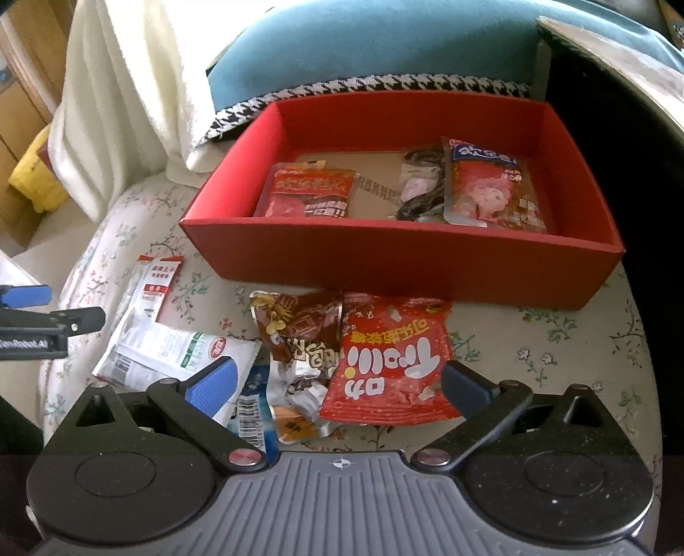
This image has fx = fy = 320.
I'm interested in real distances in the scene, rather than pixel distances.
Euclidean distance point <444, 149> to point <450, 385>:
22.6 cm
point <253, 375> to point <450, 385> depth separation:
8.2 cm
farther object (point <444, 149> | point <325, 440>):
point <444, 149>
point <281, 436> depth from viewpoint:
17.7 cm
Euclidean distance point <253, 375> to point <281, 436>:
4.4 cm
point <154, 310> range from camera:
24.0 cm
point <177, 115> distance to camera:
27.6 cm
